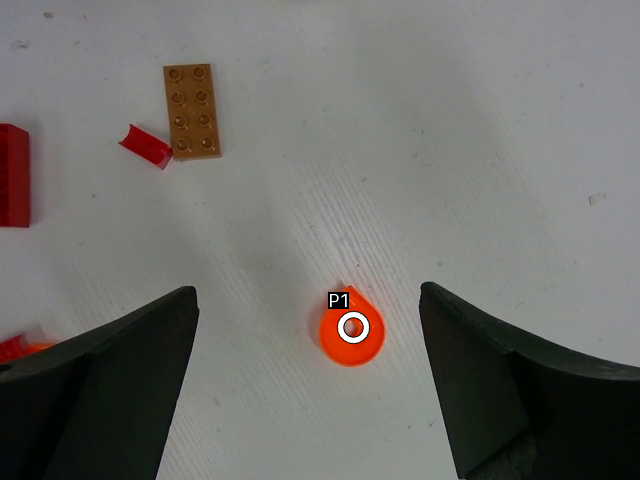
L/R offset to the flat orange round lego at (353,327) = Right by 3 centimeters.
